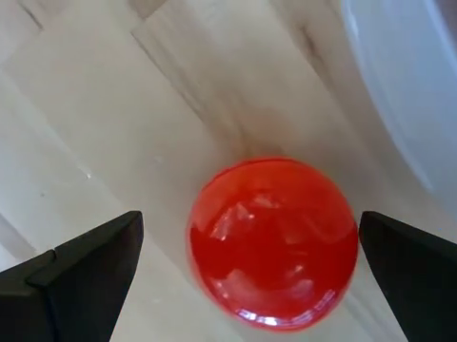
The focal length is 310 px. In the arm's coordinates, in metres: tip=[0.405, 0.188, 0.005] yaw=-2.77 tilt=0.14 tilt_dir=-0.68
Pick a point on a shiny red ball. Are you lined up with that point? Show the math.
Shiny red ball: at (272, 242)
Spot straight below the gripper: (259, 227)
Offset right in the image ~ 0.004 m
Offset up in the image ~ 0.004 m
Image right, in the arm's axes = (cos(yaw), sin(yaw)) = (cos(-2.77), sin(-2.77)) = (-0.932, -0.363)
Image up, in the arm's axes = (-sin(yaw), cos(yaw)) = (0.363, -0.932)
Move = offset right * image right + offset up * image up = 0.004 * (-0.932, -0.363) + 0.004 * (0.363, -0.932) = (-0.002, -0.005) m
New position = tip + move = (0.405, 0.188) + (-0.002, -0.005) = (0.403, 0.183) m
Length of the move = sqrt((-0.002)**2 + (-0.005)**2) = 0.005 m
Lined up (within 0.02 m)? 0.005 < 0.02, so yes
